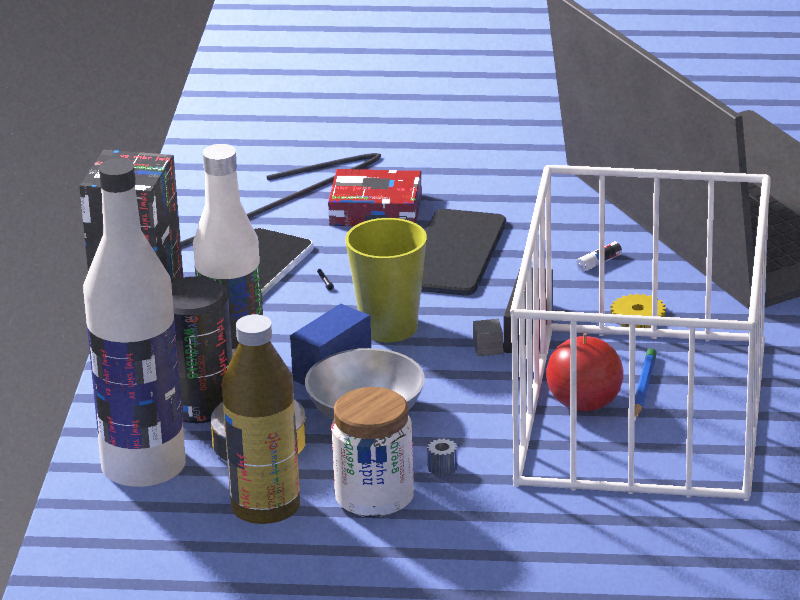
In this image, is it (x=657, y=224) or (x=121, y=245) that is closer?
(x=121, y=245)

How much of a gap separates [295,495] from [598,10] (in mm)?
1060

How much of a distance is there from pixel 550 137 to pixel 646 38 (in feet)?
0.876

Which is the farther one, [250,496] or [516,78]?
[516,78]

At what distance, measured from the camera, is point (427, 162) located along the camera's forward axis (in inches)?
121.87

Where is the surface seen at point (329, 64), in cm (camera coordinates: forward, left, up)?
(330.6, 8.0, 26.7)

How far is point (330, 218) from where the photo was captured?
297.8cm

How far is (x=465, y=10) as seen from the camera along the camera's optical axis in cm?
341.9

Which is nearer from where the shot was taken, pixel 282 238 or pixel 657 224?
pixel 657 224

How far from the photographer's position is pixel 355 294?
2.778 meters

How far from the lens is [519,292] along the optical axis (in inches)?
98.49

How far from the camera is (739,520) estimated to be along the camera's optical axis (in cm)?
251.2

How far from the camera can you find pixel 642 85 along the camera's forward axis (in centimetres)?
283.4

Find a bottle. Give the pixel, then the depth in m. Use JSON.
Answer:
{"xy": [260, 427], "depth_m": 2.479}

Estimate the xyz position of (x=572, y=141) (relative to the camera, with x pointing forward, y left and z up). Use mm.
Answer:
(3031, -179, 165)

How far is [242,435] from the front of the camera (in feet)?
8.160

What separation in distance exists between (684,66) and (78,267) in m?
1.197

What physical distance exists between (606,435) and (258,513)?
0.333 m
